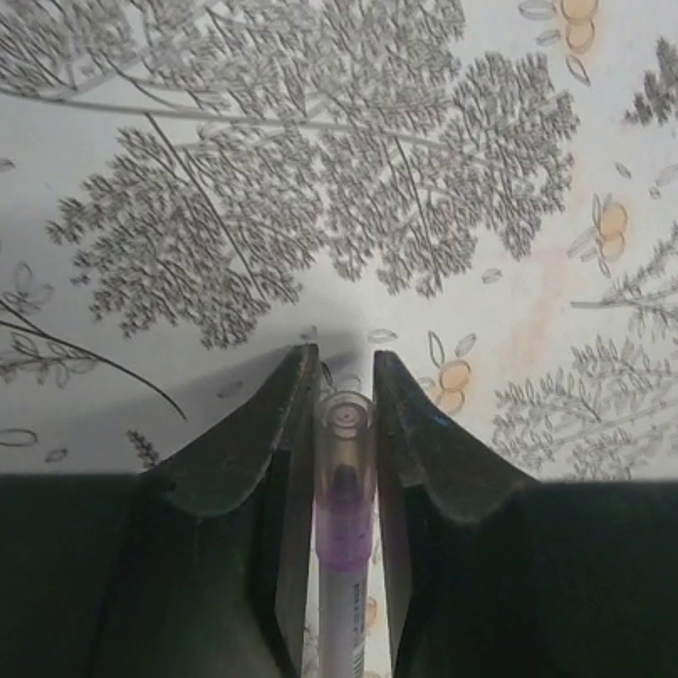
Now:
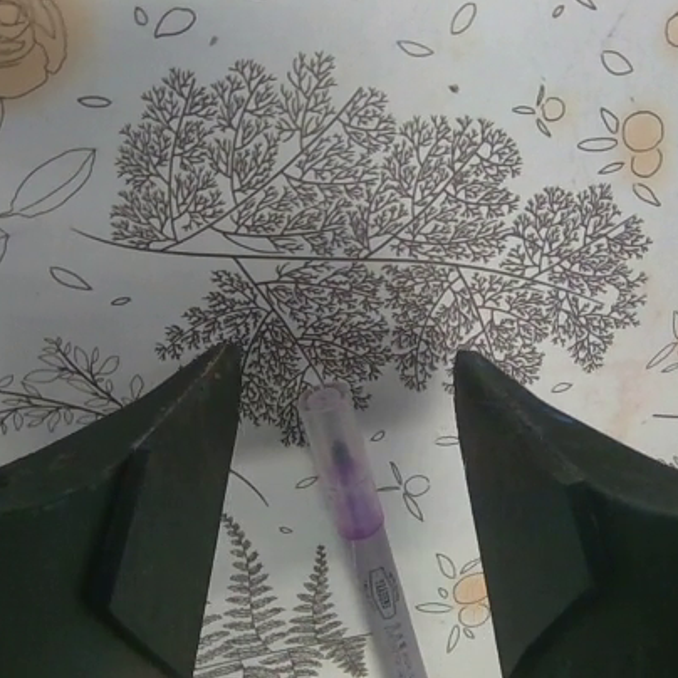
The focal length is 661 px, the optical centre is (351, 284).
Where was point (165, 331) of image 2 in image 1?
[59, 206]
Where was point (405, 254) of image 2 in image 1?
[343, 120]
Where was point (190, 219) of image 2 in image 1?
[92, 60]
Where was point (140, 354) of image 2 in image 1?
[26, 236]
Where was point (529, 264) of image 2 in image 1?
[467, 139]
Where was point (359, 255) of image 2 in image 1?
[293, 119]
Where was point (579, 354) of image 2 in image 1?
[510, 240]
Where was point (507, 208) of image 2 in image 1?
[448, 74]
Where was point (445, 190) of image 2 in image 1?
[387, 48]
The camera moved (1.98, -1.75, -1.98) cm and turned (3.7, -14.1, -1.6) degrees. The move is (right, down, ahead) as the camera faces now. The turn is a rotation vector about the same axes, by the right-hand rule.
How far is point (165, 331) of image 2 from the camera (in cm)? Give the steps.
Match in image 1: (59, 206)
Lens distortion: small
Corrected for the turn = (59, 206) rotated by (-3.7, 14.1, 1.6) degrees = (240, 248)
Parallax in y = 248 − 331 = -83 px
Pixels from centre = 248 − 284 = -36 px
Depth = (focal length × move down − pixels from centre × move ahead) ÷ parallax = (661 × (-1.75) − (-36) × (-1.98)) ÷ (-83) = (-1156.75 − 71.28) ÷ (-83) = -1228.03 ÷ (-83) = 14.8 cm
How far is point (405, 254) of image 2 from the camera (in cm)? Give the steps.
Match in image 1: (343, 120)
Lens distortion: small
Corrected for the turn = (343, 120) rotated by (-3.7, 14.1, 1.6) degrees = (512, 163)
Parallax in x = 512 − 405 = 107 px
Pixels from centre = 512 − 351 = 161 px
Depth = (focal length × move right − pixels from centre × move ahead) ÷ parallax = (661 × 1.98 − 161 × (-1.98)) ÷ 107 = (1308.78 − (-318.78)) ÷ 107 = 1627.56 ÷ 107 = 15.2 cm
